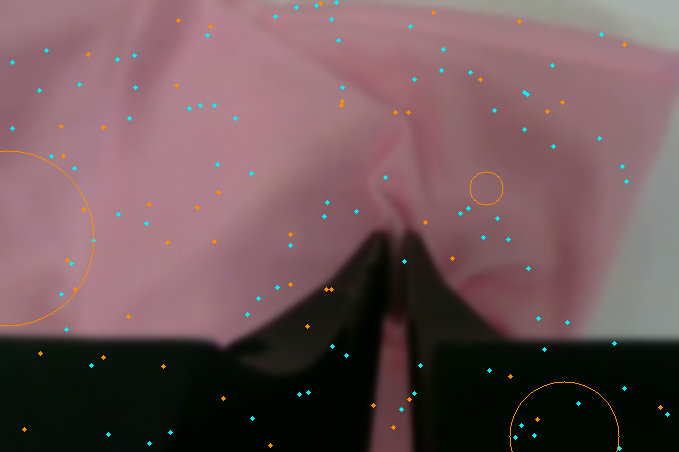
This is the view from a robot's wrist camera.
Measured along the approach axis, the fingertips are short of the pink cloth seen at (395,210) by 0.015 m.
